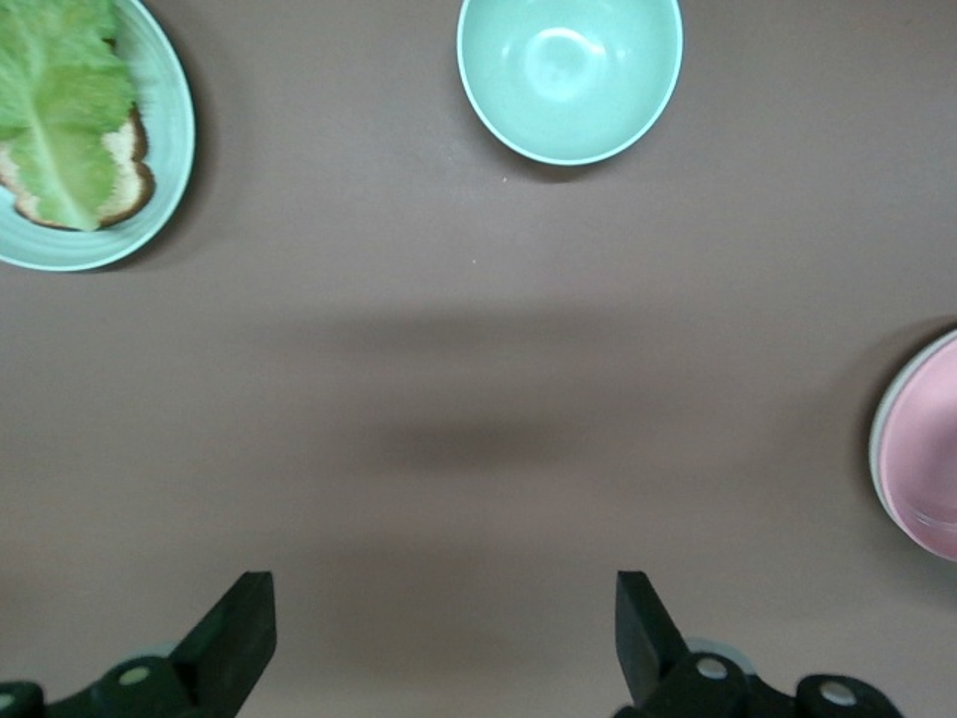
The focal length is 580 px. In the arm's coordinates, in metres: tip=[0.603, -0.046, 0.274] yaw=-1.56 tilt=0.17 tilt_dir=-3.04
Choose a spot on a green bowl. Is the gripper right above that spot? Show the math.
Green bowl: at (568, 77)
Where the gripper would land: (462, 354)
Offset right in the image: about 0.077 m
Offset up in the image: about 0.188 m
Image right, in the arm's axes = (cos(yaw), sin(yaw)) = (cos(-1.56), sin(-1.56)) = (0.011, -1.000)
Image up, in the arm's axes = (-sin(yaw), cos(yaw)) = (1.000, 0.011)
Move = offset right * image right + offset up * image up = 0.077 * (0.011, -1.000) + 0.188 * (1.000, 0.011) = (0.189, -0.075) m
Target = tip + move = (0.603, -0.046) + (0.189, -0.075) = (0.792, -0.121) m
Distance to move = sqrt(0.189^2 + (-0.075)^2) = 0.203 m
Lined up (within 0.02 m)? 0.203 >= 0.02, so no
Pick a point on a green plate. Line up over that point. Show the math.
Green plate: at (172, 127)
Where the gripper would land: (462, 354)
Offset right in the image: about -0.192 m
Offset up in the image: about 0.163 m
Image right, in the arm's axes = (cos(yaw), sin(yaw)) = (cos(-1.56), sin(-1.56)) = (0.011, -1.000)
Image up, in the arm's axes = (-sin(yaw), cos(yaw)) = (1.000, 0.011)
Move = offset right * image right + offset up * image up = -0.192 * (0.011, -1.000) + 0.163 * (1.000, 0.011) = (0.161, 0.194) m
Target = tip + move = (0.603, -0.046) + (0.161, 0.194) = (0.764, 0.148) m
Distance to move = sqrt(0.161^2 + 0.194^2) = 0.252 m
Already lined up (within 0.02 m)? 0.252 >= 0.02, so no
